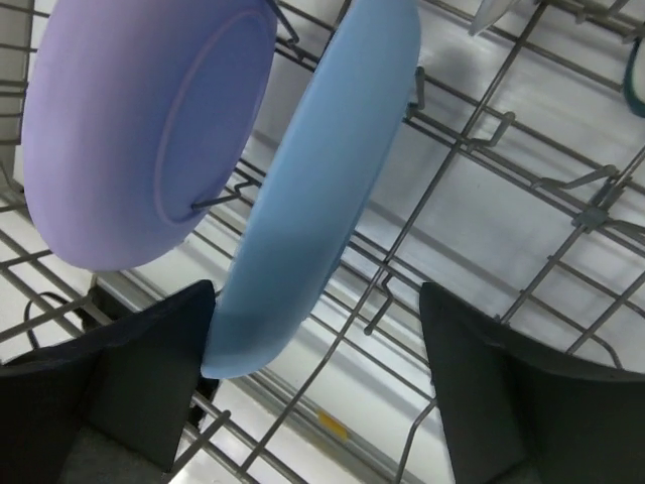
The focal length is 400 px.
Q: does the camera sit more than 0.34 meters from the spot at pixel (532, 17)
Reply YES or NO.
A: NO
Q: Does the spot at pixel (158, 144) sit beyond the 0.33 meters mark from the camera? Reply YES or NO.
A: NO
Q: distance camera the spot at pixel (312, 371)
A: ~0.382 meters
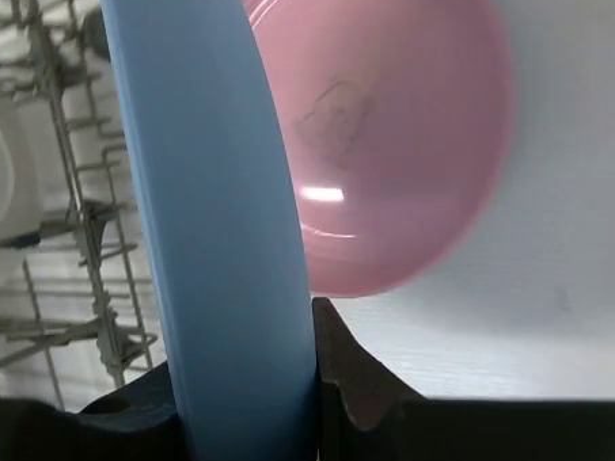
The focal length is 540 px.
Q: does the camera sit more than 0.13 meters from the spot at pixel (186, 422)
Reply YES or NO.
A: NO
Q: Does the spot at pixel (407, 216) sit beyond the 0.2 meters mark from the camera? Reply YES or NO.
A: YES
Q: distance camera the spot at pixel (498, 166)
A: ~0.266 meters
